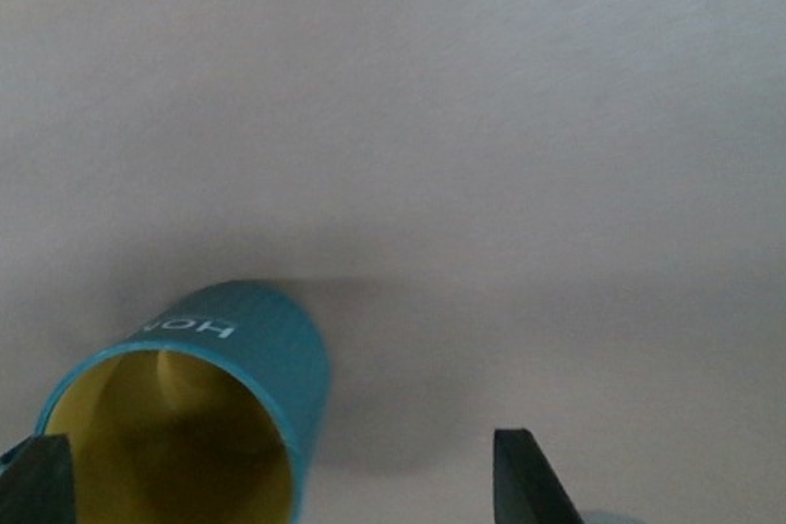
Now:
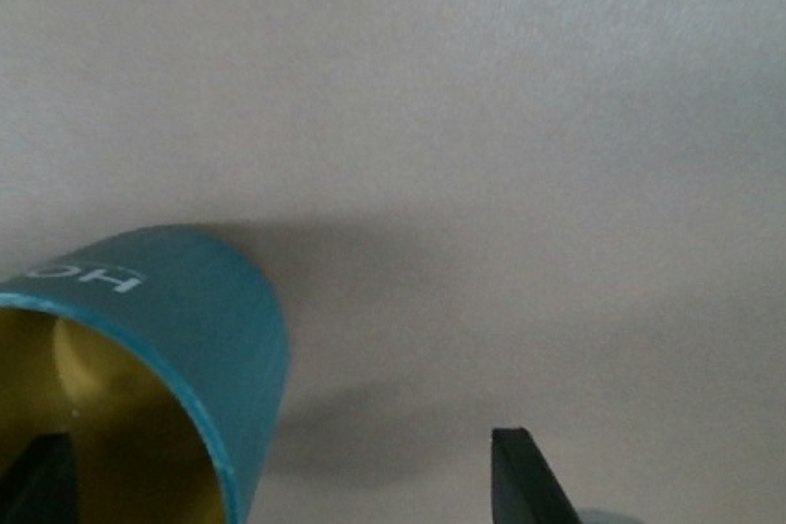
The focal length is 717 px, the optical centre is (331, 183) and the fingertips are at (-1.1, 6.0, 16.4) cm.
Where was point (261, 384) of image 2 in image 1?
[314, 394]
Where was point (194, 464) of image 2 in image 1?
[267, 453]
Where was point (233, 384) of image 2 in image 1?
[297, 395]
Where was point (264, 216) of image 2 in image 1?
[310, 272]
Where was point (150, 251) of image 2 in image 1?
[234, 306]
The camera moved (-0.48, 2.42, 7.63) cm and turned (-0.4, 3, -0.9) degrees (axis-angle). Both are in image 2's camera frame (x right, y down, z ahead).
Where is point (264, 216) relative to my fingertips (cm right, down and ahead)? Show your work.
In image 1: (310, 272)
Lens distortion: small
With the camera's turn undone = (310, 272) rotated by (0.4, -3, 0.9) degrees = (271, 267)
Parallax in y = 267 - 216 = 51 px
Pixels from centre = 267 - 183 = 84 px
Depth = (focal length · move down - pixels from centre · move ahead) / parallax = (717 · 2.42 - 84 · 7.63) / 51 = (1735.14 - 640.92) / 51 = 1094.22 / 51 = 21.5 cm
Right of the camera = (x - centre x) · depth / focal length = (264 - 331) · 21.5 / 717 = -2.0 cm
Down from the camera = (y - centre y) · depth / focal length = (216 - 183) · 21.5 / 717 = 1.0 cm
From the fingertips = (right, down, depth) - fingertips = (-2.0, 1.0, 21.5) - (-1.1, 6.0, 16.4) = (-0.9, -5.0, 5.1) cm
Between the fingers? no
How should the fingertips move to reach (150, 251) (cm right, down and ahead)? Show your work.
In image 1: (234, 306)
Lens distortion: small
With the camera's turn undone = (234, 306) rotated by (0.4, -3, 0.9) degrees = (194, 300)
Parallax in y = 300 - 251 = 49 px
Pixels from centre = 300 - 183 = 117 px
Depth = (focal length · move down - pixels from centre · move ahead) / parallax = (717 · 2.42 - 117 · 7.63) / 49 = (1735.14 - 892.71) / 49 = 842.43 / 49 = 17.2 cm
Right of the camera = (x - centre x) · depth / focal length = (150 - 331) · 17.2 / 717 = -4.3 cm
Down from the camera = (y - centre y) · depth / focal length = (251 - 183) · 17.2 / 717 = 1.6 cm
From the fingertips = (right, down, depth) - fingertips = (-4.3, 1.6, 17.2) - (-1.1, 6.0, 16.4) = (-3.2, -4.4, 0.8) cm
Between the fingers? no
